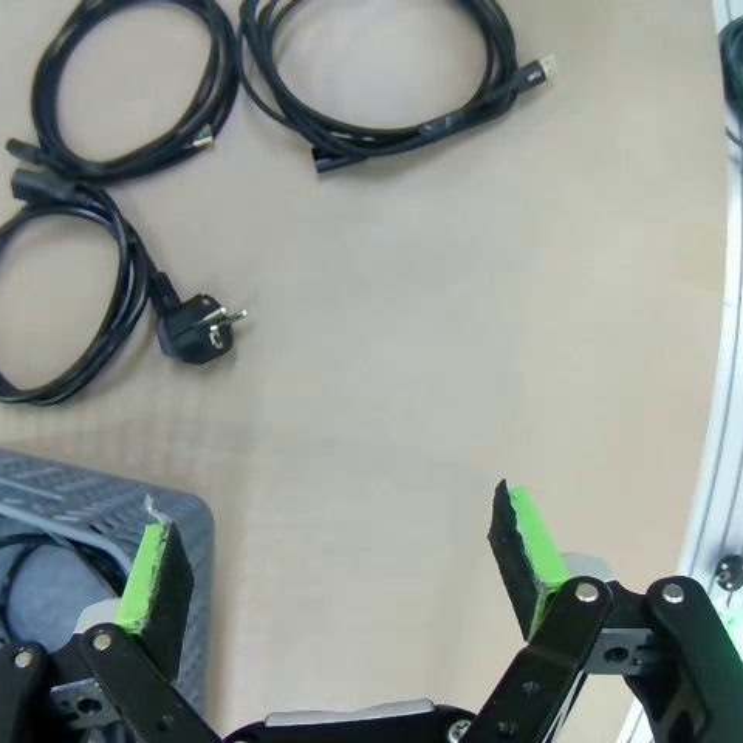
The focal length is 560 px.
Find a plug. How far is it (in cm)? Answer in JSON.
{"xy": [194, 325], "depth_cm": 30.2}
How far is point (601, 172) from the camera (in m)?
0.310
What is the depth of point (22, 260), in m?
0.343
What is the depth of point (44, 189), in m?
0.306
